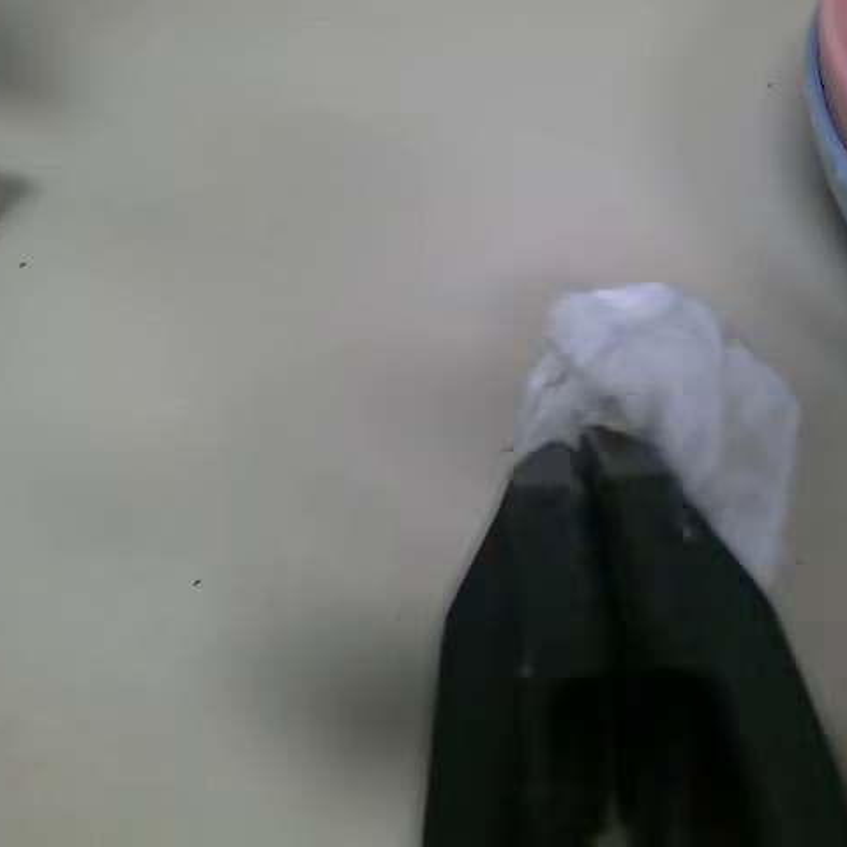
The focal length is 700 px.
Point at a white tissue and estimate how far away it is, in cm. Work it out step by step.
Location: (641, 362)
Edge pixels: (551, 347), (791, 477)
Apparent size = sqrt((791 - 551)^2 + (477 - 347)^2) = 273 px
True size ≈ 3.9 cm
Depth = focal length * true size / apparent size = 700 * 3.9 / 273 = 10.0 cm
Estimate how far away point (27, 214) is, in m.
0.163
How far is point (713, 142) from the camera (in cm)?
16.3
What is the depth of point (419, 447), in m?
0.121
